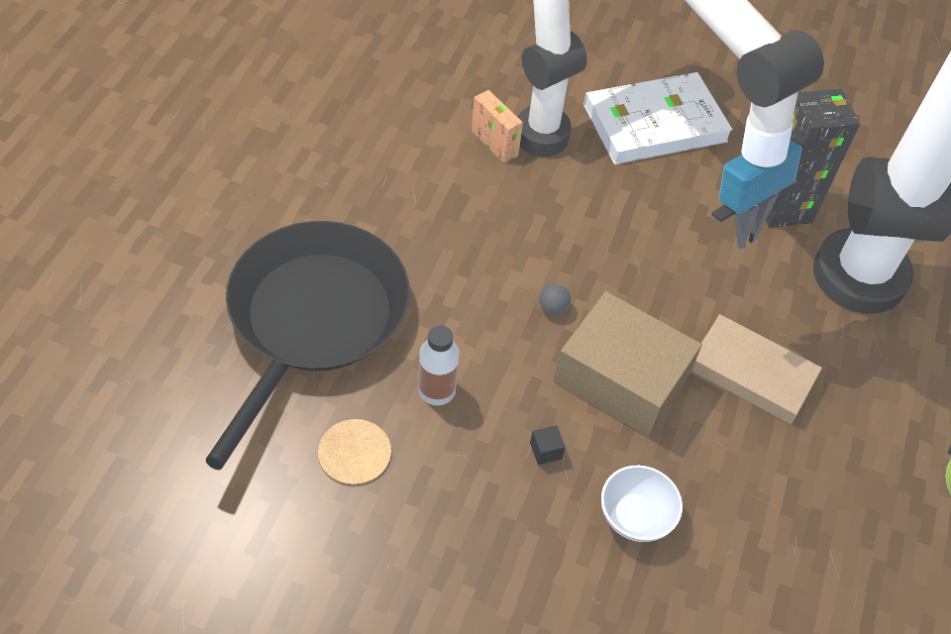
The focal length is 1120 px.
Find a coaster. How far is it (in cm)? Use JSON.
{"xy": [354, 452], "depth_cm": 138.8}
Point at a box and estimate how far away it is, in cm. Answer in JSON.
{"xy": [756, 369], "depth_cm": 147.1}
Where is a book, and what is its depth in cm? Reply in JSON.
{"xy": [656, 118], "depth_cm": 172.5}
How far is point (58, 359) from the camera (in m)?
1.442
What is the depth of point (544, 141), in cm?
167.3
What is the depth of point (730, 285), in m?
1.581
